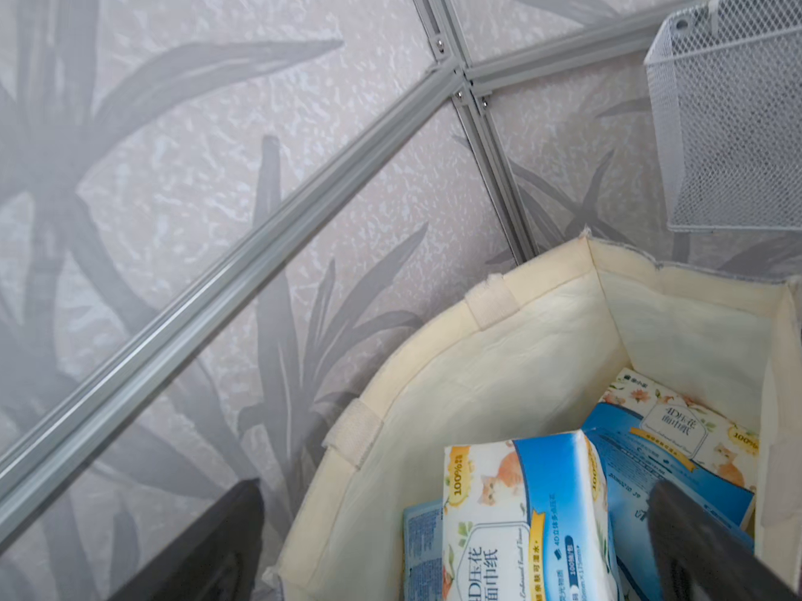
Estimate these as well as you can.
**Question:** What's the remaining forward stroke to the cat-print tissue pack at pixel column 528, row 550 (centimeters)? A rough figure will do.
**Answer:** 6 centimeters

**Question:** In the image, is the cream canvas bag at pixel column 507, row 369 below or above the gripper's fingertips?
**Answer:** Above

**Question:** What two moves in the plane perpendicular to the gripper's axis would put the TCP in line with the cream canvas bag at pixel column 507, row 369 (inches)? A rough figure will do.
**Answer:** Right 2 inches, down 6 inches

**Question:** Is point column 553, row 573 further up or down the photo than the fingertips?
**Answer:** Down

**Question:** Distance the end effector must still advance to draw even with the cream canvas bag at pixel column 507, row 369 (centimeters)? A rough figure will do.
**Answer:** 24 centimeters

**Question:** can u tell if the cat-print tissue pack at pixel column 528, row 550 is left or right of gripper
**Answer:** Right

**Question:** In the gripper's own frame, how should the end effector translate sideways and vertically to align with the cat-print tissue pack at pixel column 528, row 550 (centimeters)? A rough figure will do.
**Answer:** Right 4 centimeters, down 13 centimeters

